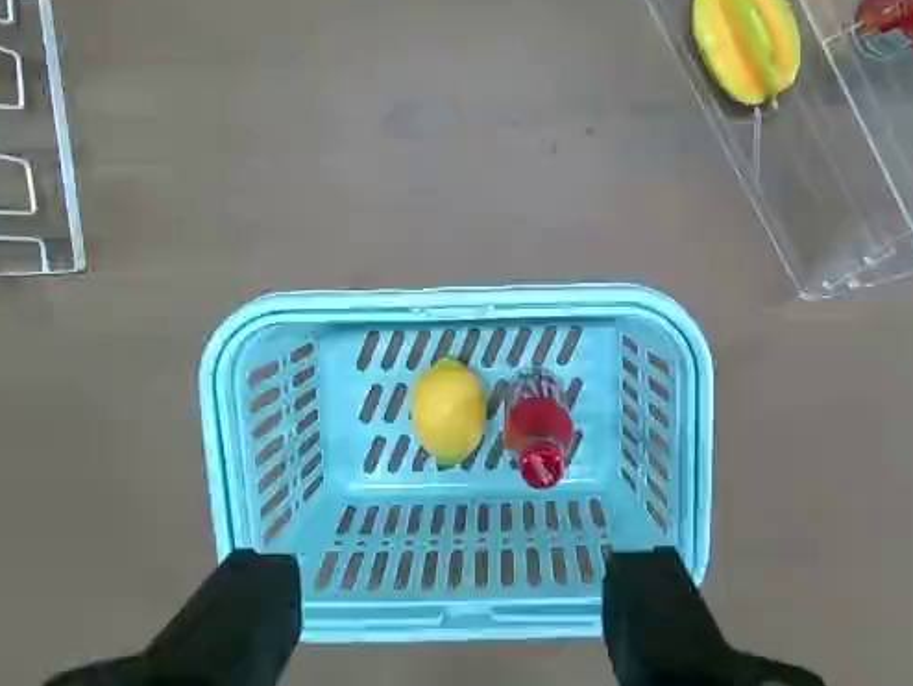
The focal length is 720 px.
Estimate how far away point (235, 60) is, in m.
0.585
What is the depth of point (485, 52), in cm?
58.3
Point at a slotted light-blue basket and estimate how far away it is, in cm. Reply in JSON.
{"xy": [457, 618], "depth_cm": 48.2}
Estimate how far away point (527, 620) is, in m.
0.475
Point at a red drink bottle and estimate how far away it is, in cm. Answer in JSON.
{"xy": [538, 428], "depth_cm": 48.7}
